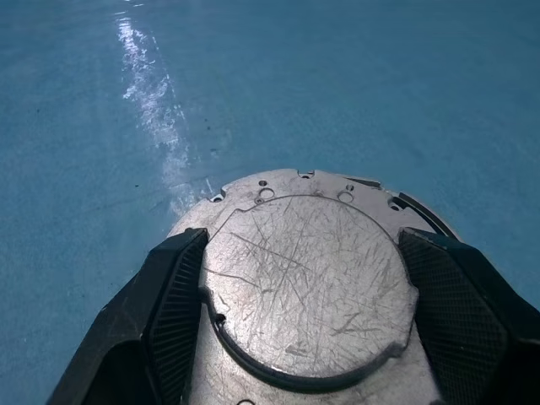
1. Is the spot at pixel (197, 294) nearer to the point the photo was taken from than the spot at pixel (305, 188)?
Yes.
2. What depth would a depth sensor at the camera report for the lid at (307, 278)? A rough figure will do. Answer in a sentence.
The lid at (307, 278) is at a depth of 9 cm.
3. I need to know: is the spot at pixel (192, 203) nearer the camera than the spot at pixel (255, 269) is?
No.
4. Could you work out the distance between the spot at pixel (269, 62) and the spot at pixel (255, 269)? A rough figure will do. Reply in plain English.
Straight-line distance, the spot at pixel (269, 62) to the spot at pixel (255, 269): 17 cm.
5. How much distance separates the camera from the spot at pixel (269, 62)? A rough figure will do. Answer in a sentence.
The picture puts the spot at pixel (269, 62) at a depth of 21 cm.
6. Taking 21 cm as the threshold, is the spot at pixel (193, 265) beyond it from the camera?
No.
7. Find the distance between the spot at pixel (159, 373) and the camera. A rough figure will do. Answer in a sentence.
The spot at pixel (159, 373) has a depth from the camera of 6 cm.
